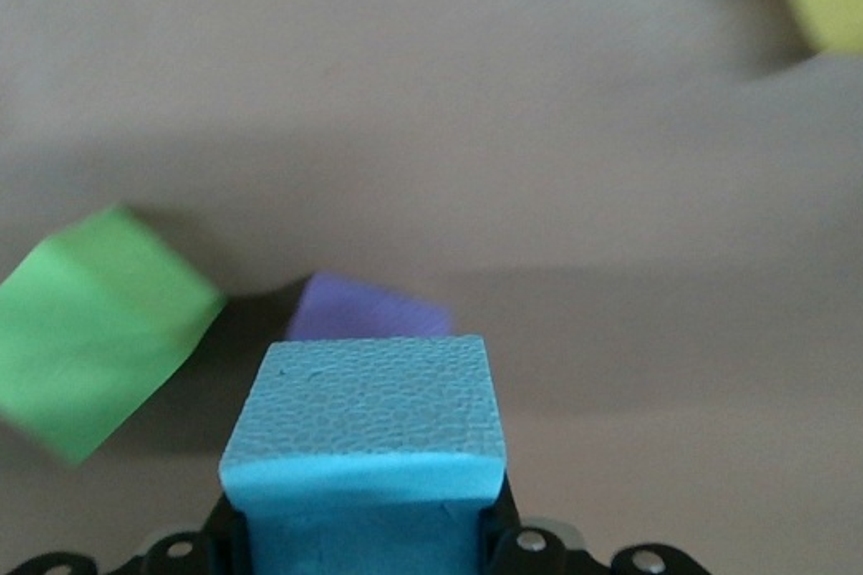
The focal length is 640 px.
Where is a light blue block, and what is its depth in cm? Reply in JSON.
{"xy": [365, 458], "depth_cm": 12.7}
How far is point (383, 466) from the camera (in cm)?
12.6
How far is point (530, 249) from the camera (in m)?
0.269
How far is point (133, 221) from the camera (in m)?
0.262
